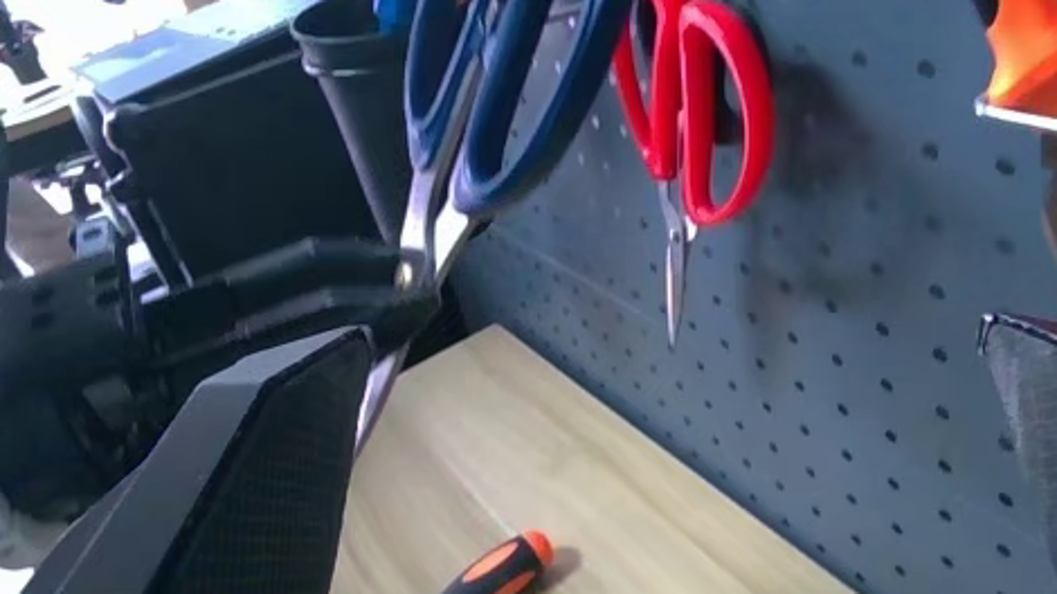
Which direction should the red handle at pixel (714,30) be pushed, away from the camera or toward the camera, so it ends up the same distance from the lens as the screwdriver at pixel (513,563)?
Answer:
away from the camera
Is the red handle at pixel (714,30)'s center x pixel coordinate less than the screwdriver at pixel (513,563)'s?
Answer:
no
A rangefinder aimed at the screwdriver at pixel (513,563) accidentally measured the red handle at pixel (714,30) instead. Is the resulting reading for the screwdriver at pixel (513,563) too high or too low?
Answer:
too low
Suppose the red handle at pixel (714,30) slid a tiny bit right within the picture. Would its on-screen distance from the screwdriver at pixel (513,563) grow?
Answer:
yes
